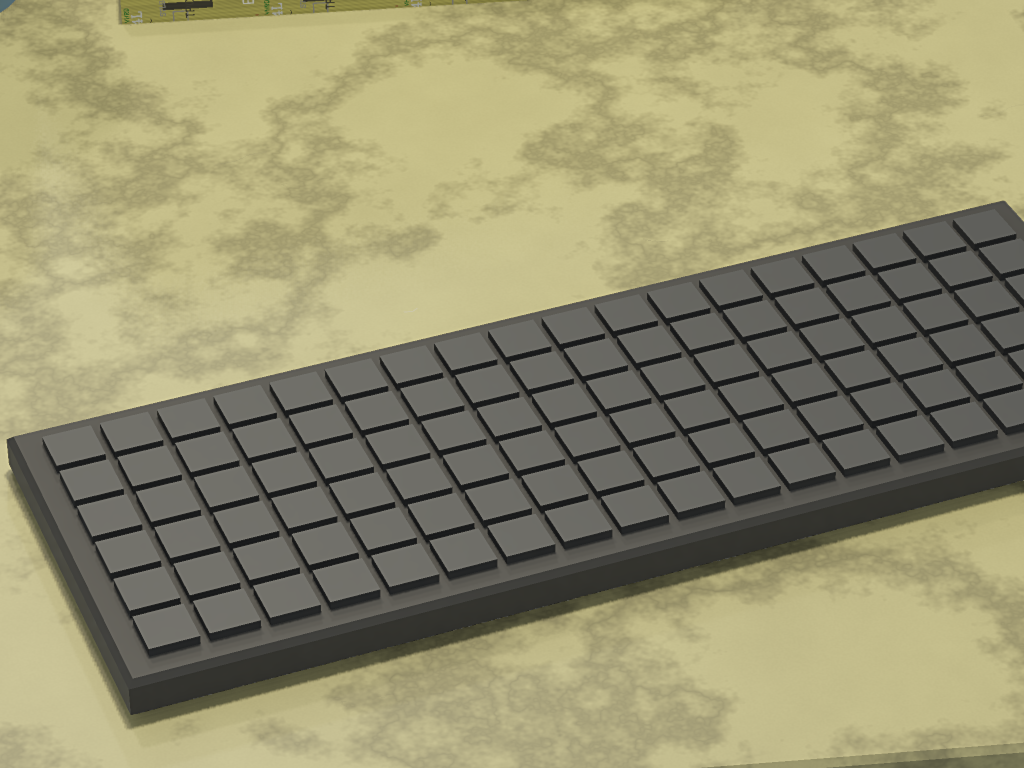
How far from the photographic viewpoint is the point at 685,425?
1.225m

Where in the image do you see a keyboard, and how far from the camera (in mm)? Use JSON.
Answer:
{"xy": [536, 456], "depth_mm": 1212}

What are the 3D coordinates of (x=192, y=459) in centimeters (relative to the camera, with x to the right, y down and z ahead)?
(-10.0, 2.4, 121.2)

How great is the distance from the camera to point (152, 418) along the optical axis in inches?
48.57

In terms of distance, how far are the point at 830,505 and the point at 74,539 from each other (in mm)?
234

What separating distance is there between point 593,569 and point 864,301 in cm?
16.1

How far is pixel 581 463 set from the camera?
120.9 centimetres

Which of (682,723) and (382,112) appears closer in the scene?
(682,723)

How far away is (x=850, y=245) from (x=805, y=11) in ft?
0.578

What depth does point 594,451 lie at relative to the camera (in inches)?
47.81

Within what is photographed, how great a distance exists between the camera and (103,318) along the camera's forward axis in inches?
51.24

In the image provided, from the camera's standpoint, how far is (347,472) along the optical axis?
3.957ft

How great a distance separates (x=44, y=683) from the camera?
3.781 feet

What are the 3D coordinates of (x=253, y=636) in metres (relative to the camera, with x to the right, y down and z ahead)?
(-0.077, 0.075, 1.148)

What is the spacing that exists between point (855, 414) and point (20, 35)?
15.43 inches

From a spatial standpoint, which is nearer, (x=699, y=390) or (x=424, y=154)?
(x=699, y=390)

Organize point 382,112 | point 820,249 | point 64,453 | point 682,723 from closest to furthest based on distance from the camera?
1. point 682,723
2. point 64,453
3. point 820,249
4. point 382,112

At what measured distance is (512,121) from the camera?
1.399 metres
